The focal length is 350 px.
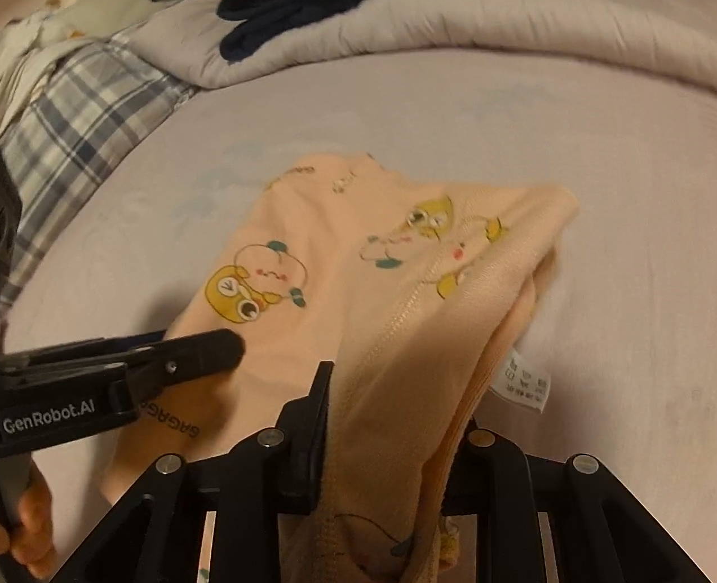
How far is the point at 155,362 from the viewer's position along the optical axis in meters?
0.11

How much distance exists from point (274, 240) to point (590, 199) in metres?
0.19

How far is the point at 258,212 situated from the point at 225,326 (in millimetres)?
63

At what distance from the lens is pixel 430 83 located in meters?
0.32

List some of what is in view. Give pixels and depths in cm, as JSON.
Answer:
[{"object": "rolled quilt", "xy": [552, 32], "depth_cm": 27.3}]

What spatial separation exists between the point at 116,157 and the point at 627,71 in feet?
2.50

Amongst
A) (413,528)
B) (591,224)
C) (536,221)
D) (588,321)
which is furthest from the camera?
(591,224)

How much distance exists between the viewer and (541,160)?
207 millimetres

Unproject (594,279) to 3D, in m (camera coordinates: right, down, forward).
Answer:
(0.119, -0.006, 0.147)

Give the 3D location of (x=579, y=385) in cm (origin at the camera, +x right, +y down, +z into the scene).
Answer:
(9.2, 4.0, 12.1)

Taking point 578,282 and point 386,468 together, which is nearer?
point 386,468

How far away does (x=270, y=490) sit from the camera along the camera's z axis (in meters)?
0.06

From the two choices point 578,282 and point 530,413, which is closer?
point 530,413

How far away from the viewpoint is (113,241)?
33.6cm

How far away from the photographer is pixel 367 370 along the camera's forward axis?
92 mm

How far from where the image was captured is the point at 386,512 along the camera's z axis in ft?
0.22

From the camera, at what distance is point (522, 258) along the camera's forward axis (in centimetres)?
10.4

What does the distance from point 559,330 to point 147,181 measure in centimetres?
48.5
